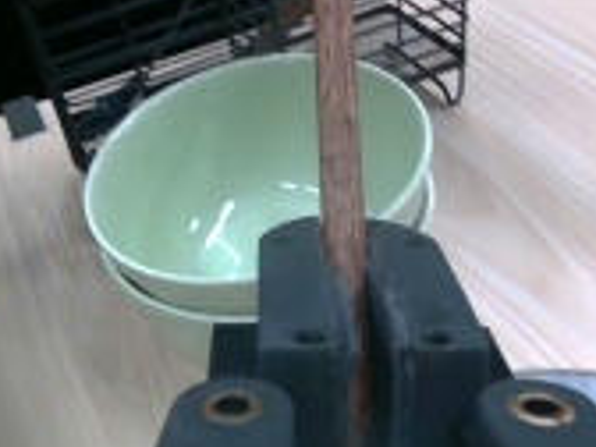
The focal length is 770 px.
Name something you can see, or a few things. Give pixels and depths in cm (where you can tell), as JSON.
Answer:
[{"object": "long brown chopstick", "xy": [335, 23]}, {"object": "large green bowl", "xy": [235, 168], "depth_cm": 32.4}]

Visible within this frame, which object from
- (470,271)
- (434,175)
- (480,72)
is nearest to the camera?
(470,271)

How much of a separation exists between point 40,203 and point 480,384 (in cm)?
36.3

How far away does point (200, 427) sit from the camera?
0.068 m

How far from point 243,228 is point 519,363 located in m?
0.122

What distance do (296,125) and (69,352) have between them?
13.5cm

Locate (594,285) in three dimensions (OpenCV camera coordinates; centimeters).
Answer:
(12.0, 2.5, 31.5)

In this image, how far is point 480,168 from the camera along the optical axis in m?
0.380

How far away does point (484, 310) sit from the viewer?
12.25 inches

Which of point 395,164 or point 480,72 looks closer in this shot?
point 395,164

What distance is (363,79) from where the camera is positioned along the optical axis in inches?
11.59

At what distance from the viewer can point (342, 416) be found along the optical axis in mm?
79

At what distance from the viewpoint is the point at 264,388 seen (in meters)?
0.074

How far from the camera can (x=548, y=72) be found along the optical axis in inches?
17.26

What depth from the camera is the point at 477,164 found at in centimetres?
38.2

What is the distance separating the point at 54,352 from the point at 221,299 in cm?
12.7

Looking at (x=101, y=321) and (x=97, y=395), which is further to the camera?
(x=101, y=321)

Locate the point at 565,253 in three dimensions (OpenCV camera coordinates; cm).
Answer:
(11.3, 1.3, 32.9)
